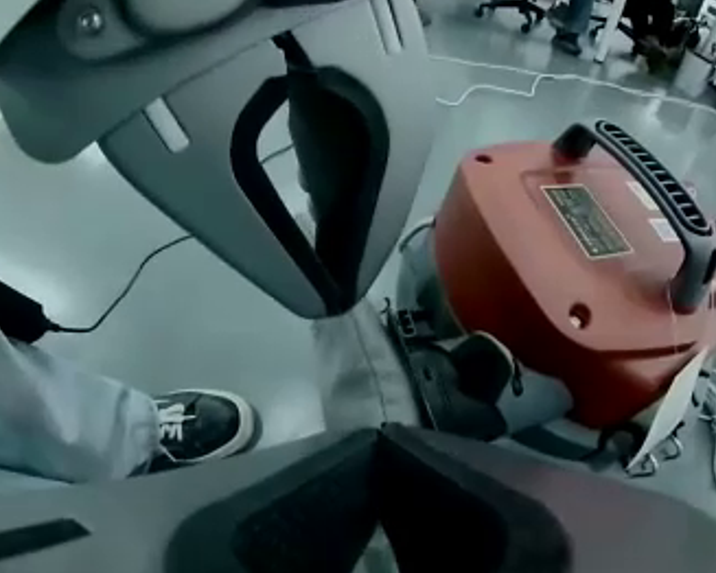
extra camera distance point (596, 154) compared to point (664, 171) (centimetres): 7.0
extra camera distance point (500, 25) compared to the red vacuum cleaner at (598, 261) (centimetres): 130.7
extra camera distance point (618, 464) compared to point (382, 53) (centimetres): 9.8
closer one (point (397, 27), point (425, 412)): point (397, 27)
